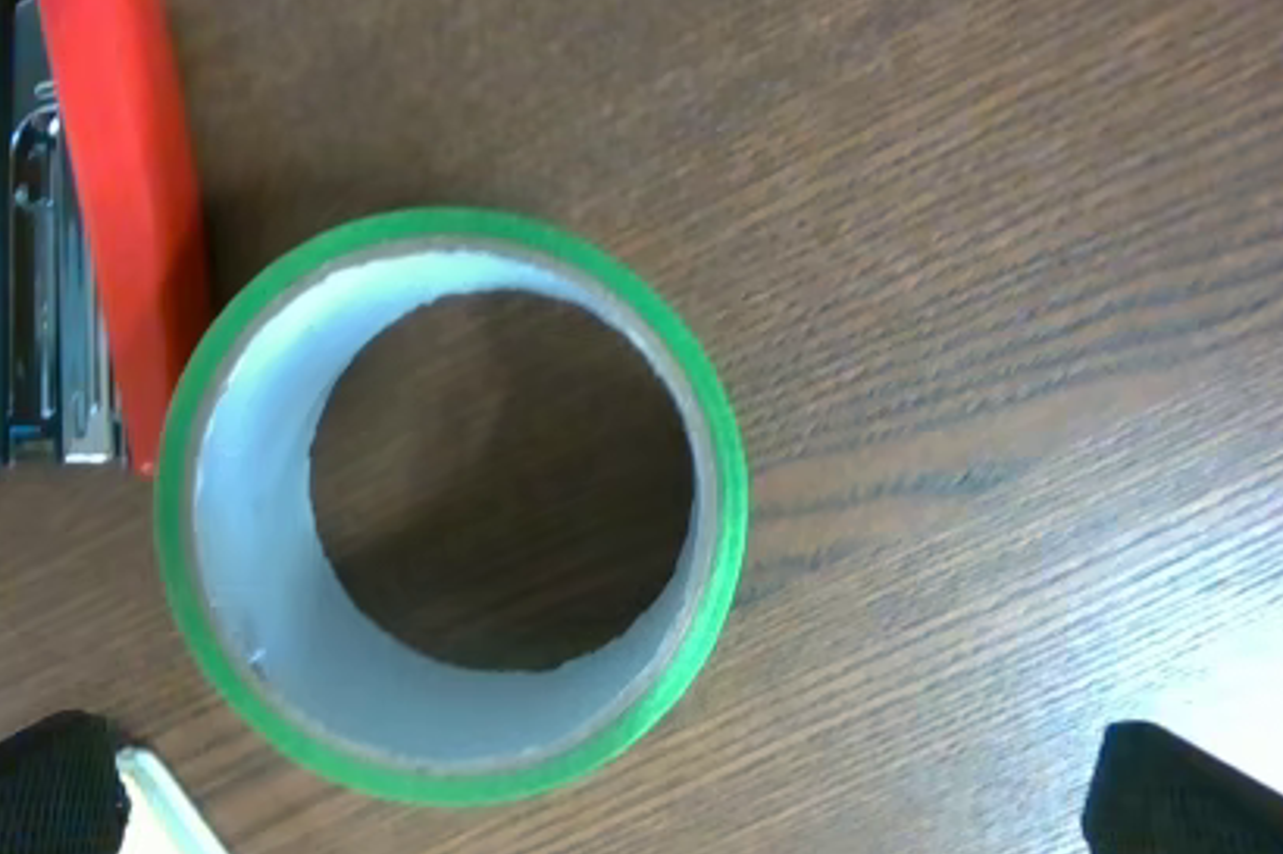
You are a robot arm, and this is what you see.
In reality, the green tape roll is 9 cm wide.
